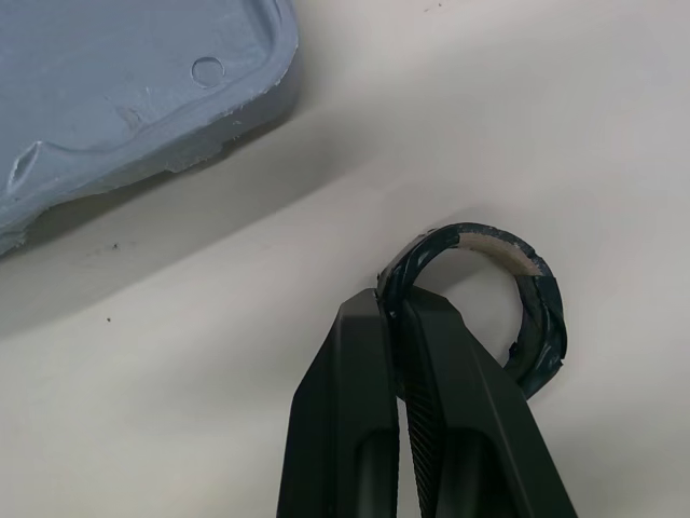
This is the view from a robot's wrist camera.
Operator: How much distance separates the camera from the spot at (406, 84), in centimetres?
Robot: About 10.9cm.
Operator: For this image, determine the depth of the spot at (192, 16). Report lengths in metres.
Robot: About 0.104m.
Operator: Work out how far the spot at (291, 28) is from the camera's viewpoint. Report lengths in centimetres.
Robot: About 8.7cm.
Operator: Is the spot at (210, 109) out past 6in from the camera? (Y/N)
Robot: N.
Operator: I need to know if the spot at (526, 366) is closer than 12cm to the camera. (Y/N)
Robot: Y.
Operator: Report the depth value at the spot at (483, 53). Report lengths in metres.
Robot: About 0.111m.
